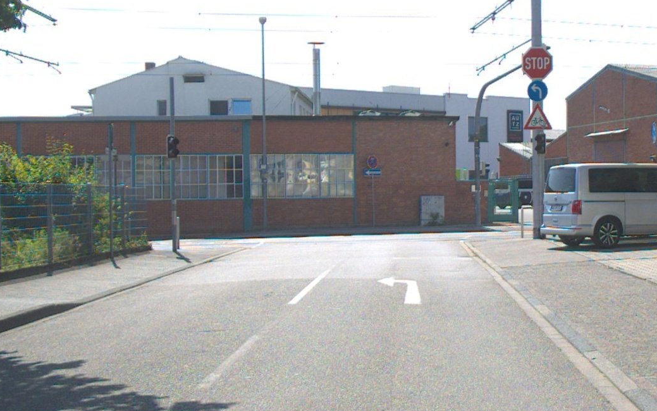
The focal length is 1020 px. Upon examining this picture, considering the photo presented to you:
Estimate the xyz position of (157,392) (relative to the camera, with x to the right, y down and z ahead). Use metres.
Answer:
(-1.30, 1.38, 8.09)

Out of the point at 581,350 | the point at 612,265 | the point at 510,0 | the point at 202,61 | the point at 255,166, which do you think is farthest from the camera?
the point at 202,61

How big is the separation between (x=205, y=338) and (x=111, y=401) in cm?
320

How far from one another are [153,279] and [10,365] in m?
10.1

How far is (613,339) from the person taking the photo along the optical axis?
10.1 m

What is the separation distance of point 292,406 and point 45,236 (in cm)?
1482

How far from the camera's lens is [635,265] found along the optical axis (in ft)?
59.2

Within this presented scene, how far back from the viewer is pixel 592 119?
2654 inches

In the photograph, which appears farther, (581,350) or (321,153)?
(321,153)

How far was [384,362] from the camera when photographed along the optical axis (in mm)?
9193

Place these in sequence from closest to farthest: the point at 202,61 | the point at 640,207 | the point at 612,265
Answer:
1. the point at 612,265
2. the point at 640,207
3. the point at 202,61

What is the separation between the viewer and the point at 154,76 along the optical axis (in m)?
65.2

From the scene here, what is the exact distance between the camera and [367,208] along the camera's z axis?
161 feet

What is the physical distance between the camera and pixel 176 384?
8.44 m

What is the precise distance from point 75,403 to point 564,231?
17.5 meters

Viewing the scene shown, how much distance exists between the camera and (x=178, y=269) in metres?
22.2

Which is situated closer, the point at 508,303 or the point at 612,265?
the point at 508,303

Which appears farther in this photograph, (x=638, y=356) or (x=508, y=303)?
(x=508, y=303)

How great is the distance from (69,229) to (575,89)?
52.1 metres

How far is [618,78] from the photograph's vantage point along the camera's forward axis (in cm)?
6379

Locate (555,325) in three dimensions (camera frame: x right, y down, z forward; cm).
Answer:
(261, 133, 1161)

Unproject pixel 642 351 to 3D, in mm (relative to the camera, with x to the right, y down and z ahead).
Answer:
(2916, 1298, 9250)

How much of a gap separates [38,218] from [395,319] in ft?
43.0
